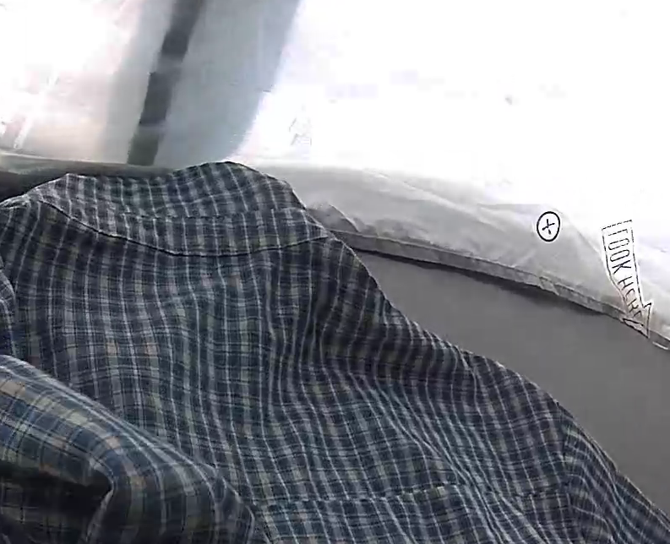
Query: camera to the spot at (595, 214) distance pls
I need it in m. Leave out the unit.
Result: 0.526
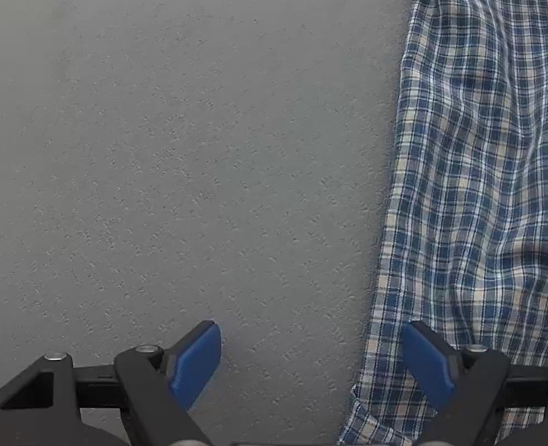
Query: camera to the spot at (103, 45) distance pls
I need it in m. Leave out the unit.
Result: 0.203
